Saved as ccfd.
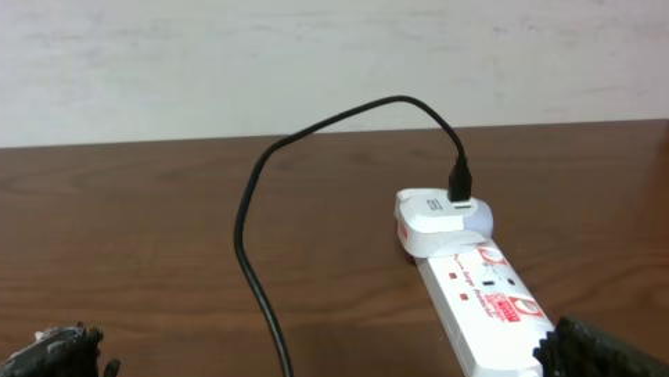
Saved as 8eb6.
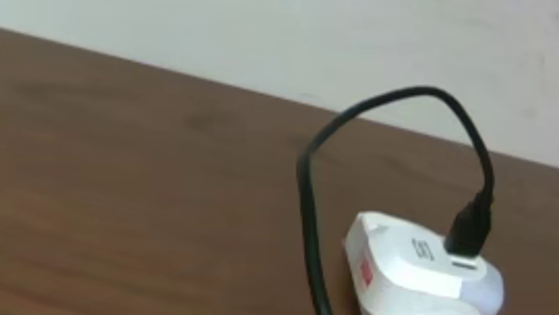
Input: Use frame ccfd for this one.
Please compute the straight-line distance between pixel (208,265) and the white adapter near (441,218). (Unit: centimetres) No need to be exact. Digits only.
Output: 20
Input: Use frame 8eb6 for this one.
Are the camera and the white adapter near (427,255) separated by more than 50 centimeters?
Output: No
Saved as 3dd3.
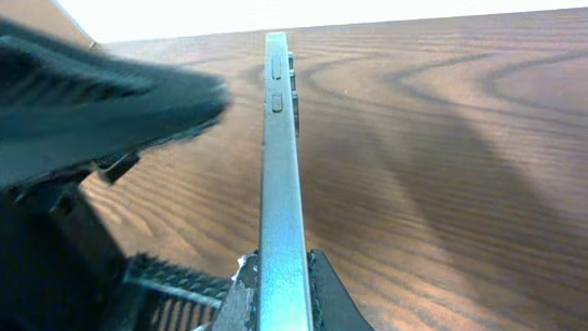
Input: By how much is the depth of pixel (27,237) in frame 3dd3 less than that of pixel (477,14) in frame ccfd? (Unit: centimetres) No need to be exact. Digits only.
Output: 46
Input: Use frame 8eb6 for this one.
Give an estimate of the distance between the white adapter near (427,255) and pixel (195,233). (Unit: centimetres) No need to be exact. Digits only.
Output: 13
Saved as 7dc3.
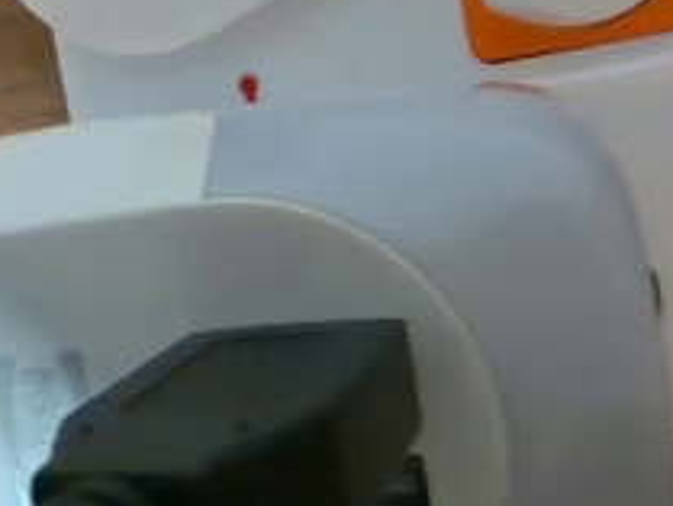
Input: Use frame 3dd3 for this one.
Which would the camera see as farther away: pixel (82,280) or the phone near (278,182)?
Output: pixel (82,280)
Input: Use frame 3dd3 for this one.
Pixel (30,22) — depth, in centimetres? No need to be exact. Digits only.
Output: 66
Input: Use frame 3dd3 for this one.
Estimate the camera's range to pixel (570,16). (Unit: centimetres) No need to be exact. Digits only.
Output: 35
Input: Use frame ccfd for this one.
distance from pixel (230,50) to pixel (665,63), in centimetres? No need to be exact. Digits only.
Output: 59
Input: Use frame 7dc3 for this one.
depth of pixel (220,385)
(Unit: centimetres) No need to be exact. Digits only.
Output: 6
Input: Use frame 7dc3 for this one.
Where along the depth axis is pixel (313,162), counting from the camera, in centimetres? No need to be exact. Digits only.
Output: 8
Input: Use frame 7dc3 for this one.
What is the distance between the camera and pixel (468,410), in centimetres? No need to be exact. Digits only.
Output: 8
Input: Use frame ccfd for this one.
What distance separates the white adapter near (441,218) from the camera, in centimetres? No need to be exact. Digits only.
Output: 33
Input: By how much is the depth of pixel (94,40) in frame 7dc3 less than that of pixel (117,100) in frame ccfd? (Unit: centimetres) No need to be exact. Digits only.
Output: 47
